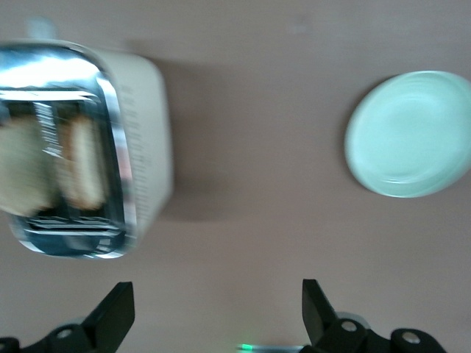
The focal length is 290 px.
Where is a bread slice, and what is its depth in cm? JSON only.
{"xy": [28, 187], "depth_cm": 31.2}
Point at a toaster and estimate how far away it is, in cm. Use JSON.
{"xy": [92, 104], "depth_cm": 29.1}
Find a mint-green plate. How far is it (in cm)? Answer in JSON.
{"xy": [408, 136], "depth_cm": 45.8}
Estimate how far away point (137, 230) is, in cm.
35.6
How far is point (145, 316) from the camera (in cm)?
62.7
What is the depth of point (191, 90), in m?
0.455
